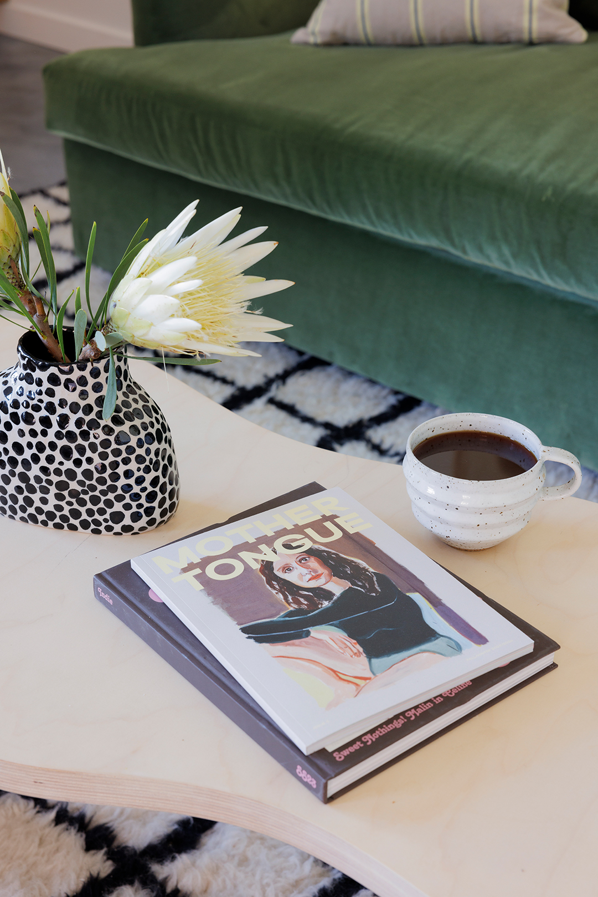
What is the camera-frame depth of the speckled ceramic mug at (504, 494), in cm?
54.7
